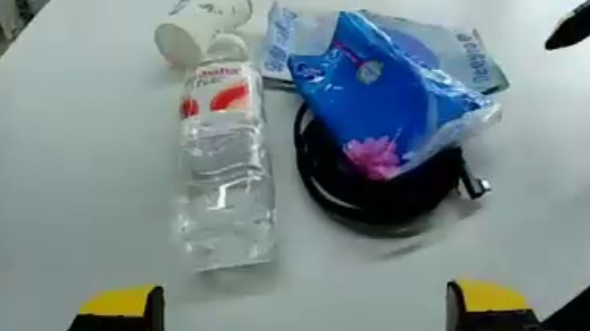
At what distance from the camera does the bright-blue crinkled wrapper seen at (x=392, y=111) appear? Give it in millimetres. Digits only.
199
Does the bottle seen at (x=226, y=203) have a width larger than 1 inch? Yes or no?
yes
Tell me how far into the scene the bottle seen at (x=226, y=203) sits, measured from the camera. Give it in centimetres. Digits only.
17
